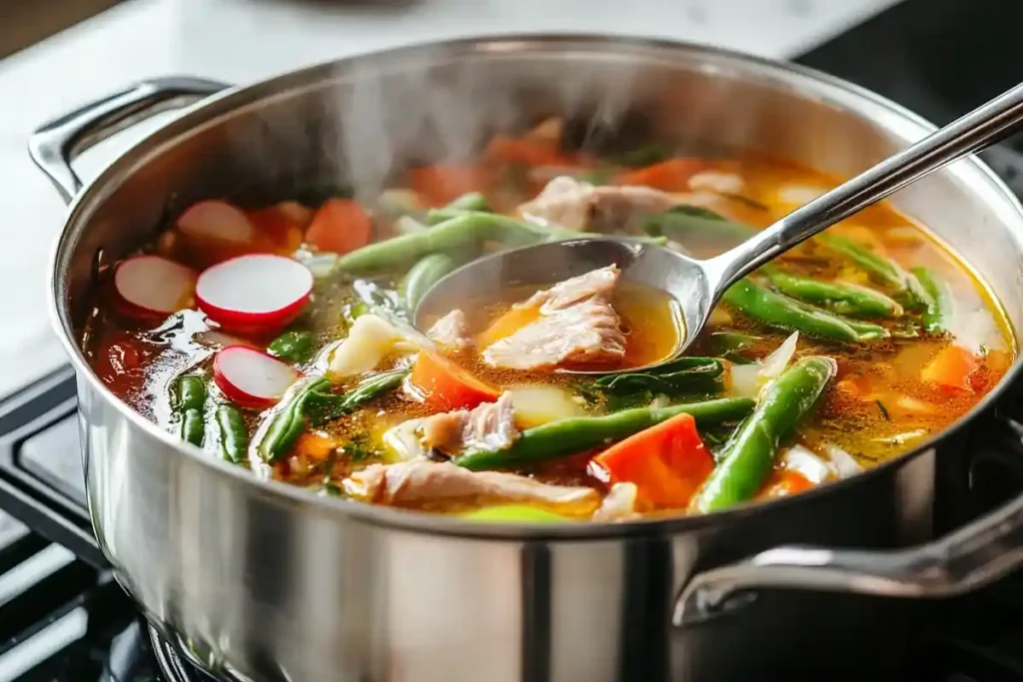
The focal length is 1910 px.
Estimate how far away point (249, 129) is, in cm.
58.1
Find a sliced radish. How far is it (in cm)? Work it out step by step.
Position in the image: (254, 292)
Endpoints: (196, 298), (312, 286)
Apparent size = sqrt((312 - 196)**2 + (298 - 286)**2) = 117 px
Physical size ~ 3.3 cm
Depth = focal length * physical size / apparent size = 1910 * 3.3 / 117 = 53.9 cm
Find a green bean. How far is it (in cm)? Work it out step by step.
Position in the image: (457, 239)
Endpoints: (343, 257), (662, 239)
Apparent size = sqrt((662 - 343)**2 + (257 - 239)**2) = 320 px
Physical size ~ 9.5 cm
Depth = focal length * physical size / apparent size = 1910 * 9.5 / 320 = 56.7 cm
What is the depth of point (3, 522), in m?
0.499
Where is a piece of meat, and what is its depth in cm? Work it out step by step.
Position in the image: (462, 487)
Endpoints: (345, 479), (598, 496)
Apparent size = sqrt((598 - 345)**2 + (496 - 479)**2) = 254 px
Physical size ~ 6.1 cm
Depth = focal length * physical size / apparent size = 1910 * 6.1 / 254 = 45.9 cm
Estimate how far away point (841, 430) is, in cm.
49.7
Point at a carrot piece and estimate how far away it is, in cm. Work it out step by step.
Position in the image: (661, 461)
Endpoints: (593, 461), (711, 458)
Apparent size = sqrt((711 - 593)**2 + (461 - 458)**2) = 118 px
Physical size ~ 2.9 cm
Depth = focal length * physical size / apparent size = 1910 * 2.9 / 118 = 46.9 cm
